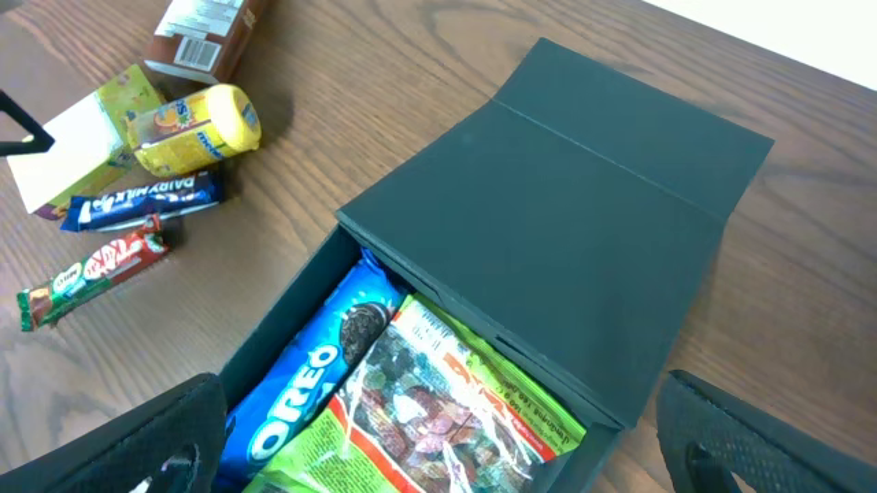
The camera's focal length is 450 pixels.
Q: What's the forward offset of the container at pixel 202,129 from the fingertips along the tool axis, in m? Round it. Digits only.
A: 0.29
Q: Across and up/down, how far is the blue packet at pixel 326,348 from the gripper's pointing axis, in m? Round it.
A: 0.07 left, then 0.11 down
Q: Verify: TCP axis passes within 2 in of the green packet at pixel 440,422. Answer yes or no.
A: no
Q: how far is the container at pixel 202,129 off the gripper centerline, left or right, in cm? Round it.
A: 19 left
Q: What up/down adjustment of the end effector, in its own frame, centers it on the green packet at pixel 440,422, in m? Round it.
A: 0.15 down
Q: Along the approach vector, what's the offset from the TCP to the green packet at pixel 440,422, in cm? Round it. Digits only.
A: 14
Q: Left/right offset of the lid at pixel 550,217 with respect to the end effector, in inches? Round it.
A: 3 right
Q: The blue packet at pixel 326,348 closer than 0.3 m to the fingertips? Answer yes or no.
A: yes
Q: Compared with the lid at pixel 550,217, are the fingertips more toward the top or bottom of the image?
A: bottom
